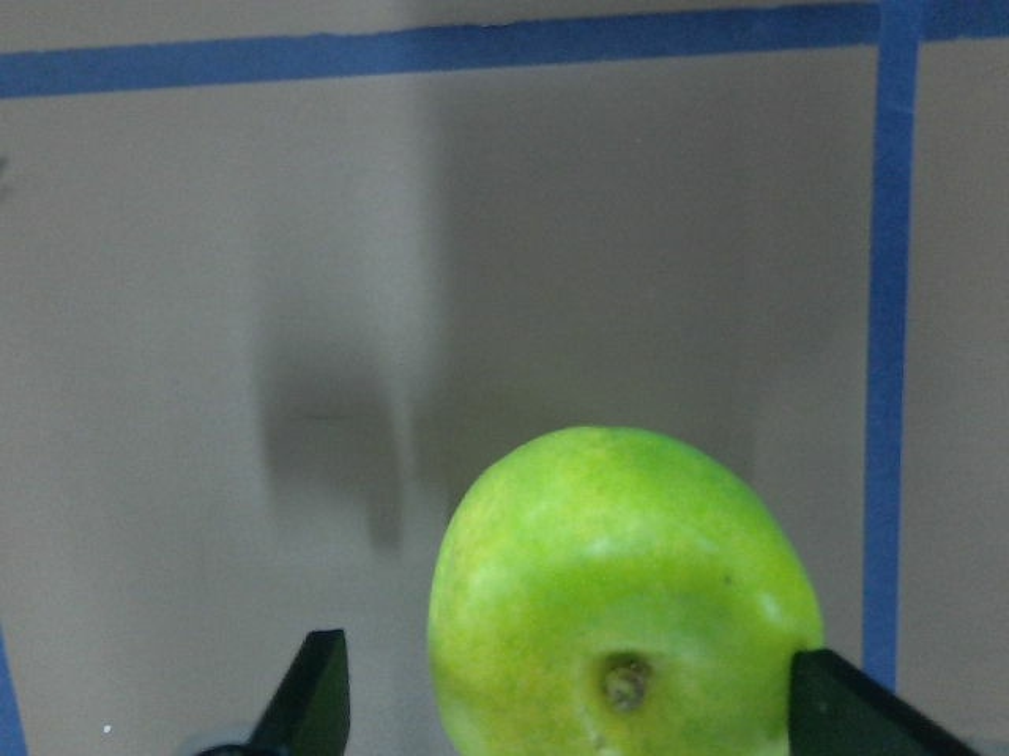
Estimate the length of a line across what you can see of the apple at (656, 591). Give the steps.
Physical size ≈ 7.7 cm
Edge pixels: (432, 591), (812, 591)
Size in pixels = 812 - 432 = 380 px
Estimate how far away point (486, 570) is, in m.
0.134
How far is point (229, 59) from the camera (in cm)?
16.6
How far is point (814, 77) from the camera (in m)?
0.172
